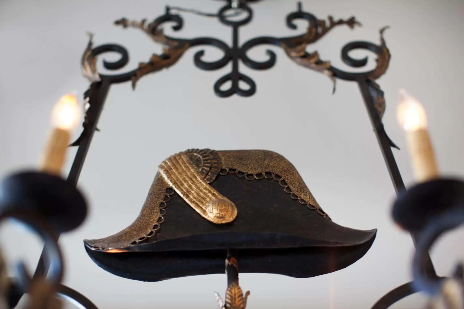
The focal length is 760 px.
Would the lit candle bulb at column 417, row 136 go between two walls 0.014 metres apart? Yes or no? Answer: No
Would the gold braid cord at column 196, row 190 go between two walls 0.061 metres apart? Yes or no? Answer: Yes
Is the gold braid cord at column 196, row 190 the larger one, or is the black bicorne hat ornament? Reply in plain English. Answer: my pick is the black bicorne hat ornament
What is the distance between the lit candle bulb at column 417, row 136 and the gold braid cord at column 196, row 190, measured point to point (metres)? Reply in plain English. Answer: Best guess: 0.331 metres.
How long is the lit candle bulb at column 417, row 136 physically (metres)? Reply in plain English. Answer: I'd put the lit candle bulb at column 417, row 136 at 0.105 metres.
